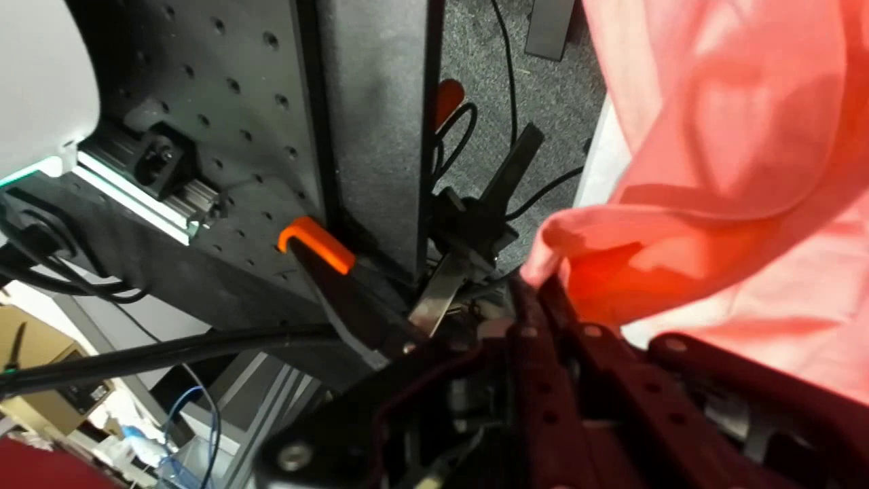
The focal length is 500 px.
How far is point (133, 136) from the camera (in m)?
0.258
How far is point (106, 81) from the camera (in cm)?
23.8
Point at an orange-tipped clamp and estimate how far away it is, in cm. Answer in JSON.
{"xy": [319, 244], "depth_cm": 24.4}
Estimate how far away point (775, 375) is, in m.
0.108
